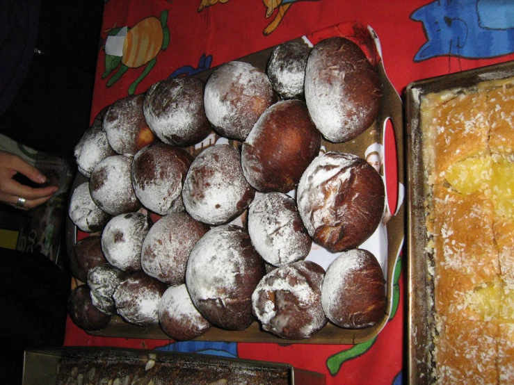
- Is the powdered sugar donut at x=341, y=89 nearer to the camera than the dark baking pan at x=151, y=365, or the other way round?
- The powdered sugar donut sits closer.
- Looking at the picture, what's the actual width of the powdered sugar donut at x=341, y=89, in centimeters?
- I'd put it at 7.1cm.
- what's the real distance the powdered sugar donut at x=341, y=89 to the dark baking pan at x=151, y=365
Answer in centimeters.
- Approximately 36.3cm.
